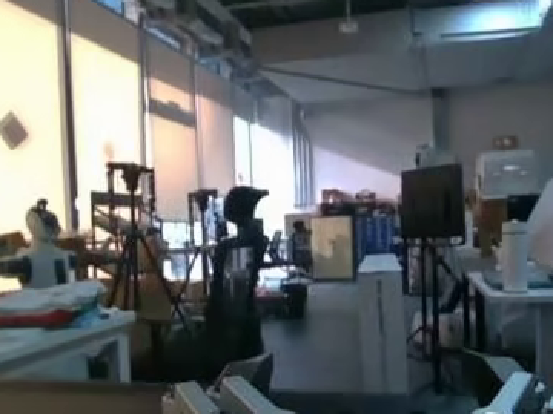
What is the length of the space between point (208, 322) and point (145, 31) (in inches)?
213.92

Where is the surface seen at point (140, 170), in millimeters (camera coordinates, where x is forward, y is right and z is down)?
(3172, -792, -207)

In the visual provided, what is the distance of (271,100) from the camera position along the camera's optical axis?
8.637 meters

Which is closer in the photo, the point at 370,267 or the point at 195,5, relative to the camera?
the point at 370,267

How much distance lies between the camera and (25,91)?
5.075 m

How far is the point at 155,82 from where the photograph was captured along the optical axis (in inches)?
267.02

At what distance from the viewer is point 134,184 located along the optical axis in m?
3.153

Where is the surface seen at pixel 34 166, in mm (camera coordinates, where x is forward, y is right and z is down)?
(5108, -2232, -364)

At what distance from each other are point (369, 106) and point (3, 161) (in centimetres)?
541.8

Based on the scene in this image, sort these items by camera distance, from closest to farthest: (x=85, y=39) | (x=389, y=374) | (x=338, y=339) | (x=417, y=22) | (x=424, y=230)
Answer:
(x=389, y=374), (x=424, y=230), (x=338, y=339), (x=85, y=39), (x=417, y=22)

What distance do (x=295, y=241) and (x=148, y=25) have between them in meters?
3.931

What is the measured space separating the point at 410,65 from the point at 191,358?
6.503 m

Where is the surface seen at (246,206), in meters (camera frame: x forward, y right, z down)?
(2.207, -0.119, 0.000)

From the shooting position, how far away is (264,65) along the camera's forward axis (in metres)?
7.659

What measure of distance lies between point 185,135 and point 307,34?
2263 mm

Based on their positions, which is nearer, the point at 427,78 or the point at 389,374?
the point at 389,374

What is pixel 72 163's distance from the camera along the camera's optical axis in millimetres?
5509

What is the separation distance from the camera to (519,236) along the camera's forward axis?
1.292 meters

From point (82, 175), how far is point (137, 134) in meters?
1.060

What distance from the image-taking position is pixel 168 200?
6844 mm

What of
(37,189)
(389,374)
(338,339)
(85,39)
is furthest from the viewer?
(85,39)

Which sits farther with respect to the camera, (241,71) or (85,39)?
(241,71)

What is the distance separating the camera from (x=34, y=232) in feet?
10.297
